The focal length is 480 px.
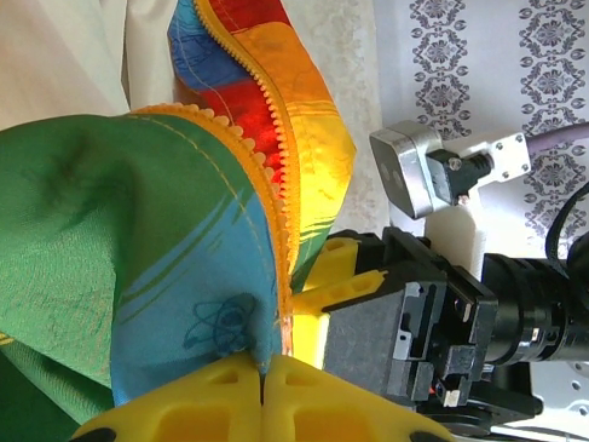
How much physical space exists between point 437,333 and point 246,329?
0.16 metres

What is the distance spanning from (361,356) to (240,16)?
6.78 inches

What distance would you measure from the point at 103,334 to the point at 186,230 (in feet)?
0.11

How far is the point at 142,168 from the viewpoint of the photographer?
8.7 cm

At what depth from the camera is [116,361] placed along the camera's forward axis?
82mm

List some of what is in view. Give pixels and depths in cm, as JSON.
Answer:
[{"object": "blue-green hem", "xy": [206, 317], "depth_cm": 8.4}]

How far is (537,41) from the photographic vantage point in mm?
613

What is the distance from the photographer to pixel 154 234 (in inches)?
3.30

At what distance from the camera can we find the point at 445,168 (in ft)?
0.72

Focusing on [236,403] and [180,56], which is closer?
[236,403]

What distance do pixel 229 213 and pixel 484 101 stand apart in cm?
64.1

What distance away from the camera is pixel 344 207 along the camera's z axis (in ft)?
1.57

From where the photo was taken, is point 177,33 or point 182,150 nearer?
point 182,150

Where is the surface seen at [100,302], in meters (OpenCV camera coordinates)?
(-0.040, 0.017, 0.097)

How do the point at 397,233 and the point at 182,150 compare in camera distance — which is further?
the point at 397,233

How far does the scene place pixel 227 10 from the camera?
229 mm

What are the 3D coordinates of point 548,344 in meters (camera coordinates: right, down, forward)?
(0.132, 0.064, 0.259)

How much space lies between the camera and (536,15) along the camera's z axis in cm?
60.7
